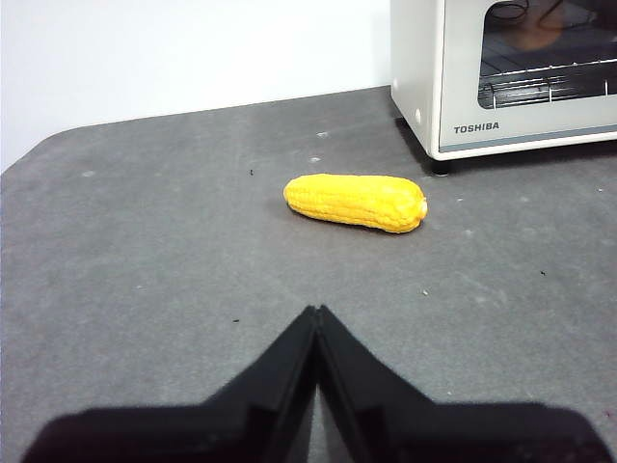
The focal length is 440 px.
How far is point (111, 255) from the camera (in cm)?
40.0
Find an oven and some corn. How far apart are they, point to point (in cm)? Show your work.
Oven: pixel (520, 73), depth ≈ 37.8 cm
Corn: pixel (355, 203), depth ≈ 36.7 cm
Gap in the image plane ≈ 18.1 cm
Depth gap = 37.8 − 36.7 = 1.1 cm
Total distance = √(gap in the image plane² + depth gap²) = √(18.1² + 1.1²) = 18.1 cm
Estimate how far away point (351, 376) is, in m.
0.088
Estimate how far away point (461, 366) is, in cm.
25.5
